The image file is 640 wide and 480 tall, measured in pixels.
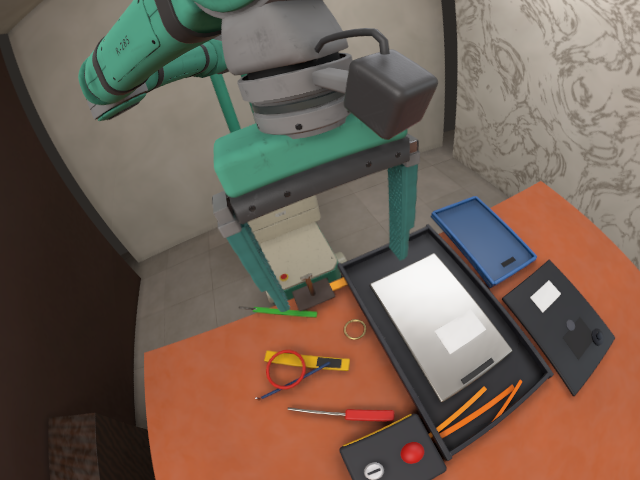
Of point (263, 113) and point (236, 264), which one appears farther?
point (236, 264)

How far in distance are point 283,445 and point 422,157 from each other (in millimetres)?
2429

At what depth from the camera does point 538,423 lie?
29.4 centimetres

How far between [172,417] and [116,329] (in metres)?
1.29

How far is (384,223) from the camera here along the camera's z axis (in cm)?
175.8

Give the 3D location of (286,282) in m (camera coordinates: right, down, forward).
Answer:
(-0.165, 0.210, 1.288)

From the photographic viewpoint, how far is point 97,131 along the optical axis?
47.67 inches

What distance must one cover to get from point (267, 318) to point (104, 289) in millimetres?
1468

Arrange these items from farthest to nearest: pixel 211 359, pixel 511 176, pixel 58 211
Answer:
pixel 511 176 → pixel 58 211 → pixel 211 359

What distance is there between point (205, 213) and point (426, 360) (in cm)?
192.6

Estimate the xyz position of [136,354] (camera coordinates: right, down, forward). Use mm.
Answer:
(-1208, 754, 1336)

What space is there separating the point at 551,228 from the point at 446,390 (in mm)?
606

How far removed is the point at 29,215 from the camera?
0.77 meters

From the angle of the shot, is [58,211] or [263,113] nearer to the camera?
[263,113]

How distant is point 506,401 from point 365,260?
0.46 metres

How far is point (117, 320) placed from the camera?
4.327 feet

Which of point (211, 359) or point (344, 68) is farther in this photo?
point (211, 359)

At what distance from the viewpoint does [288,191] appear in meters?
0.16

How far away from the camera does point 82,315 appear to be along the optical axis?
1010mm

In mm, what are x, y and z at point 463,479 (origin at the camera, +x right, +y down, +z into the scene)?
(249, 416, 275)

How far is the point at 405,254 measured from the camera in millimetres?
277

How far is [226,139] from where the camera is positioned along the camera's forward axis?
0.16m

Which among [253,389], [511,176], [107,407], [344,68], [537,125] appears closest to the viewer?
[344,68]
